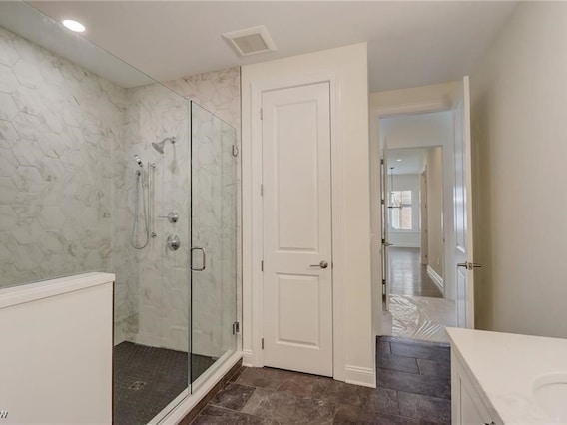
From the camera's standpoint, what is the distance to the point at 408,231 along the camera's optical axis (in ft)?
35.1

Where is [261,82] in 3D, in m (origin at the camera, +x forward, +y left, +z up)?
(2.50, 0.20, 1.12)

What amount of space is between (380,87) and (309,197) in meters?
1.59

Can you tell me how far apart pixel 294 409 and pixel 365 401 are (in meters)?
0.50

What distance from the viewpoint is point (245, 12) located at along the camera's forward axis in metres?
1.84

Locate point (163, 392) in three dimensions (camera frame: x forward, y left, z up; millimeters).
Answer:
(1866, 786, -1171)

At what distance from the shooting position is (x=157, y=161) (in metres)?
2.40

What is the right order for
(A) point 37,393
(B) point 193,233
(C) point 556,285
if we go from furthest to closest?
(B) point 193,233, (C) point 556,285, (A) point 37,393

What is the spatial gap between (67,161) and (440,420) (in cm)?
281

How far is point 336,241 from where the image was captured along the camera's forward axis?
2315 mm

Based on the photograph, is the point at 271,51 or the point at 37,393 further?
the point at 271,51

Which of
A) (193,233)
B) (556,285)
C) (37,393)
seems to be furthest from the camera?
(193,233)

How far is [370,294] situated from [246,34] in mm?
2111

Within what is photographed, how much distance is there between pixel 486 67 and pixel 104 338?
3210 millimetres

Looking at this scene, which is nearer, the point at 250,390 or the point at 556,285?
the point at 556,285

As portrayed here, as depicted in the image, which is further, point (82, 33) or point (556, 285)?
point (82, 33)

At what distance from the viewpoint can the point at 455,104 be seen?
2718mm

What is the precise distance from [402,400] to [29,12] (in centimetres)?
311

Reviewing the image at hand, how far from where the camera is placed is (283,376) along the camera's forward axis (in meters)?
2.32

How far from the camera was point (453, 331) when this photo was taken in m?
1.20

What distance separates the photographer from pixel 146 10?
1.79m

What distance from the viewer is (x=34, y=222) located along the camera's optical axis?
1610 millimetres

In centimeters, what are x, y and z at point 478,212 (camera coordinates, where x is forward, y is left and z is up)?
(267, -173, 0)
